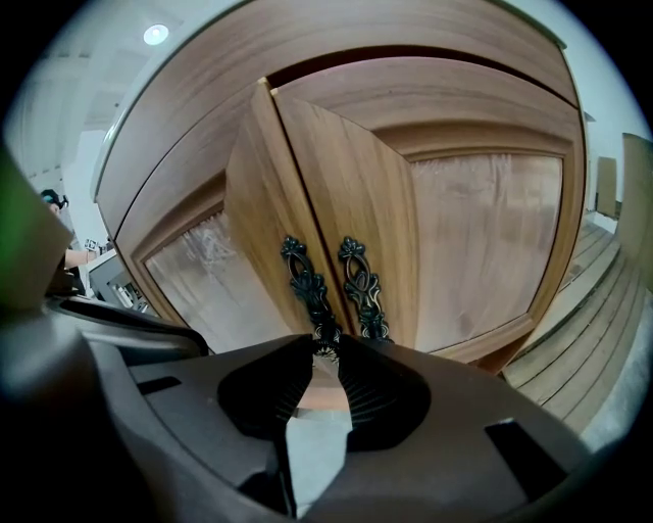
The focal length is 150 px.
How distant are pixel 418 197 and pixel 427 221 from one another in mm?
14

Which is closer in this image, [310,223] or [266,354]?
[266,354]

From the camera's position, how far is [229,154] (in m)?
0.075

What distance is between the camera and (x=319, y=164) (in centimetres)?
6.1

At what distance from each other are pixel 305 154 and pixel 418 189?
58mm

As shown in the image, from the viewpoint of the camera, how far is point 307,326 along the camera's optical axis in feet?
0.382

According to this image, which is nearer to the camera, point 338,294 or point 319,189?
point 319,189

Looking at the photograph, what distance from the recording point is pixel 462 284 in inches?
3.47

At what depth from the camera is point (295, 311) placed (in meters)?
0.111

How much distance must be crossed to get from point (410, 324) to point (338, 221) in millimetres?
98

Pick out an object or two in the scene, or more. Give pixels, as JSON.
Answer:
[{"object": "round ceiling light", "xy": [156, 34]}]

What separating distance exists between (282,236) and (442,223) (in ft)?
0.298

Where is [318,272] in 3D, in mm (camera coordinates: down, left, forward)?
(7, 4, 94)

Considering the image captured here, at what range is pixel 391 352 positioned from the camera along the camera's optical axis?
2.61 inches

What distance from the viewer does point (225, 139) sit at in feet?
0.228

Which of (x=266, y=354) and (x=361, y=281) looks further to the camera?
(x=361, y=281)

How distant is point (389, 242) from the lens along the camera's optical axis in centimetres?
7.5

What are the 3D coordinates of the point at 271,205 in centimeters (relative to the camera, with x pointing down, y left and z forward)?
(-3.2, 3.1, 8.3)
